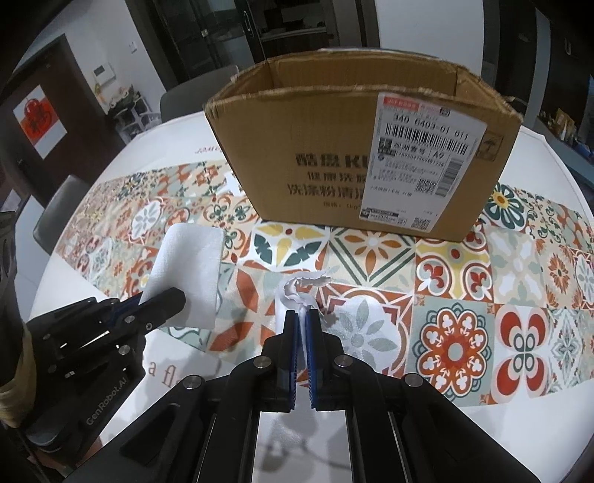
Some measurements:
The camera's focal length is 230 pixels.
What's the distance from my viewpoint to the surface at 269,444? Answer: 143 mm
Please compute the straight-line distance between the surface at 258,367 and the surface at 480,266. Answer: 227 mm
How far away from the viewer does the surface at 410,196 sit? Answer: 167 mm
